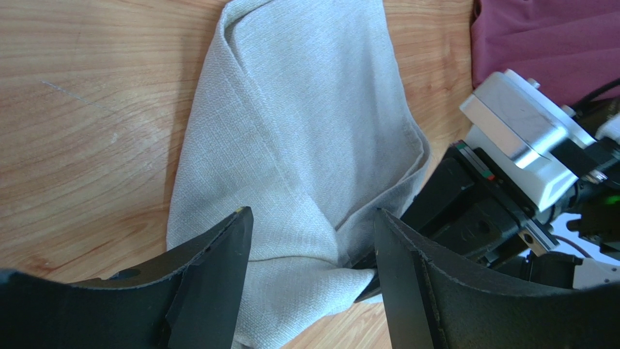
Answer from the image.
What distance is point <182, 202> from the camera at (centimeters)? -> About 14.6 centimeters from the camera.
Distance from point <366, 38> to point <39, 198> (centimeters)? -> It's about 22.2 centimeters.
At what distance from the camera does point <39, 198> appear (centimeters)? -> I'd say 11.0 centimeters.
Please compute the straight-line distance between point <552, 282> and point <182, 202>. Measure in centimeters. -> About 52.0 centimeters, straight-line.
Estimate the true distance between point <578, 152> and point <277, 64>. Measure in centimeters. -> Straight line: 15.1 centimeters.
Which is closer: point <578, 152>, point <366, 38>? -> Point <578, 152> sits closer.
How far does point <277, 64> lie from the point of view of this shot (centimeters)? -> 18.4 centimeters, roughly.
